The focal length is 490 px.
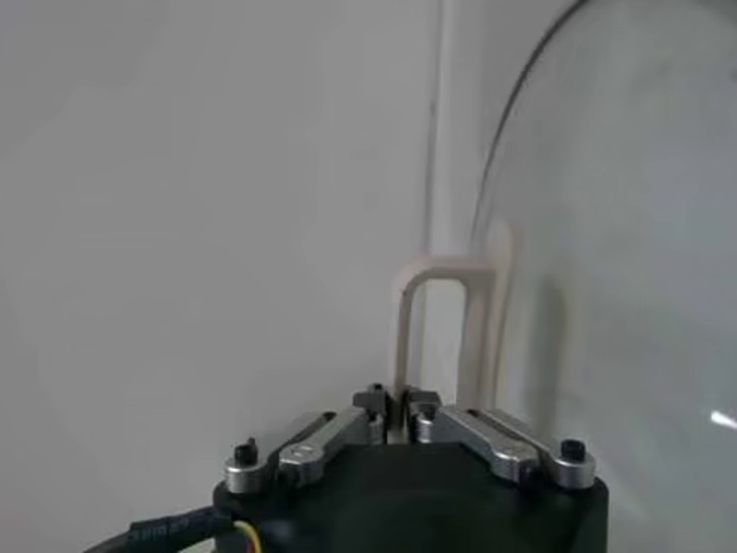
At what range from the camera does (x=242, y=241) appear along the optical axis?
58.3cm

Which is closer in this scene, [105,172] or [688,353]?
[688,353]

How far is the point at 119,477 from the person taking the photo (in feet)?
2.15

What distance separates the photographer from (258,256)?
589mm

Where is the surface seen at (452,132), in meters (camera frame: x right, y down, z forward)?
(0.079, -0.134, 0.465)

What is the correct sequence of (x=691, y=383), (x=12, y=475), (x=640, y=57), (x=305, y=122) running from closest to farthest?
(x=691, y=383), (x=640, y=57), (x=305, y=122), (x=12, y=475)

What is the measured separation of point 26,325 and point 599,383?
2.134 feet

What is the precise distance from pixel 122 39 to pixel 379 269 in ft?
1.23

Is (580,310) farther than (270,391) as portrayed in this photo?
No

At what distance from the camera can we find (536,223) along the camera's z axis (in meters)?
0.26

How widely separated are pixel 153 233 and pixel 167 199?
0.146 feet

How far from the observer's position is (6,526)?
667 millimetres

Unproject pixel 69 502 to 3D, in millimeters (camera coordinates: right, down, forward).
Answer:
(-408, 308, 663)

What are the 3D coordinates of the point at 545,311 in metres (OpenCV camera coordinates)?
(0.089, 0.018, 0.246)

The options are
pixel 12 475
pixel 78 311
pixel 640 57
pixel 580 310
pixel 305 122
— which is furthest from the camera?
pixel 12 475

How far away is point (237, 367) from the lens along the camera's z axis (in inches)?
24.56

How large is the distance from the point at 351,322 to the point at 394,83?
28.3cm

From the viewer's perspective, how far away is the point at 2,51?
518mm

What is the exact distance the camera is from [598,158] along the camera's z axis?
198 millimetres

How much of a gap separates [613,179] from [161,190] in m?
0.51

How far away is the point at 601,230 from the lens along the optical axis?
0.19 m

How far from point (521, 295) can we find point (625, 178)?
0.11 m
